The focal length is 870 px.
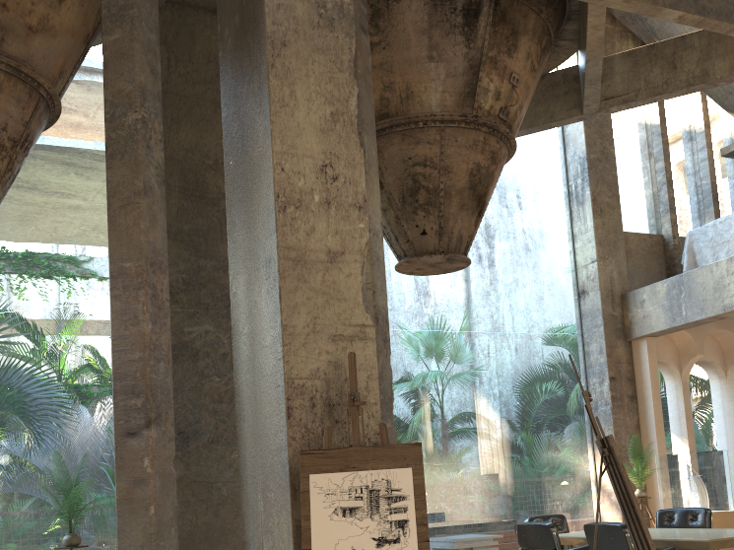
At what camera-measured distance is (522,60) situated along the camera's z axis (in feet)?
30.0

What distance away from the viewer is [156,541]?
5974 mm

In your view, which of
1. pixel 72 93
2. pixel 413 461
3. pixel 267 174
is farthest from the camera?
pixel 72 93

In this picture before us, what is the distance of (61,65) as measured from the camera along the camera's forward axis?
25.8ft

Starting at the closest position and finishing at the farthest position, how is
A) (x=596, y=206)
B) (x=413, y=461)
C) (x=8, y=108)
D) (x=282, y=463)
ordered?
(x=413, y=461)
(x=282, y=463)
(x=8, y=108)
(x=596, y=206)

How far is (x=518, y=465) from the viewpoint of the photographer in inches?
2112

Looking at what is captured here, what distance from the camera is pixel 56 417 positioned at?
38.4 m

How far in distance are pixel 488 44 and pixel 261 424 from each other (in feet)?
16.2

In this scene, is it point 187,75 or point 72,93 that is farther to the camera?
point 72,93

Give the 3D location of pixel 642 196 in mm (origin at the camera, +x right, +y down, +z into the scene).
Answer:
(18882, -5297, 59969)

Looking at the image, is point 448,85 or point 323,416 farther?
point 448,85

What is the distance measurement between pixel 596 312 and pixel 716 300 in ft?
6.62

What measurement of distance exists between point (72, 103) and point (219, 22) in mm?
42805

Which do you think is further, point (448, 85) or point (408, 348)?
point (408, 348)

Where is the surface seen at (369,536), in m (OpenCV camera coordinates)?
(0.01, 1.41, 4.57)

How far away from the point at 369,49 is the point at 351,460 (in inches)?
174

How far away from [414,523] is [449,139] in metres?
5.07

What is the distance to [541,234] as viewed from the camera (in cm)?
5805

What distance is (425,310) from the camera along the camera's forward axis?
53521mm

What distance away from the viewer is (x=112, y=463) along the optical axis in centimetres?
3840

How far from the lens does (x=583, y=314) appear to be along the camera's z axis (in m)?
13.4

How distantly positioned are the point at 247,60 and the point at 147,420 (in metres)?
2.58

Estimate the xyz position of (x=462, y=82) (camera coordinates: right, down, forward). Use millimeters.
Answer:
(940, -1864, 8778)
